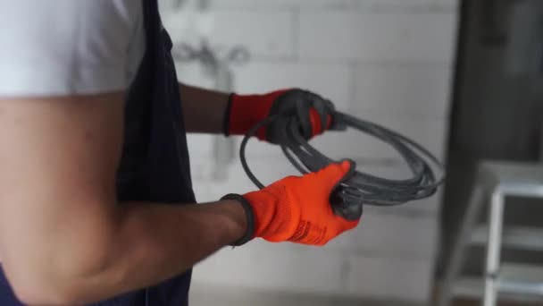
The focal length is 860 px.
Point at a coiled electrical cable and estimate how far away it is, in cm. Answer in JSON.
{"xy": [359, 179], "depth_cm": 130.0}
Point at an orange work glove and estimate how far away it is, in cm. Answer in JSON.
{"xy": [296, 208], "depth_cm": 125.6}
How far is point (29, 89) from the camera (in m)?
0.97
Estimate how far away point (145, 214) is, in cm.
108.5
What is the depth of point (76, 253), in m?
1.01
